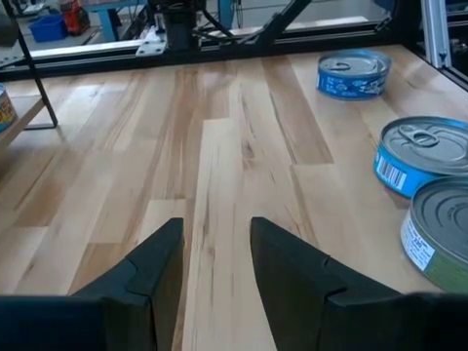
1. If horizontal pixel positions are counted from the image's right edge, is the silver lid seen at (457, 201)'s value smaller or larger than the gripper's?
smaller
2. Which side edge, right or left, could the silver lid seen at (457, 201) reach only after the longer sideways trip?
left
